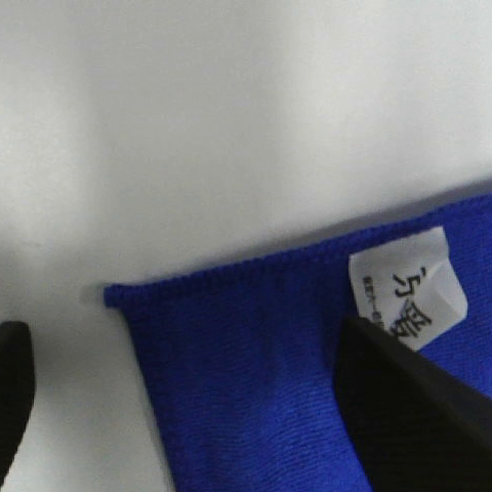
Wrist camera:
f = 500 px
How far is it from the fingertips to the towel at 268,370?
Roughly 0.021 metres
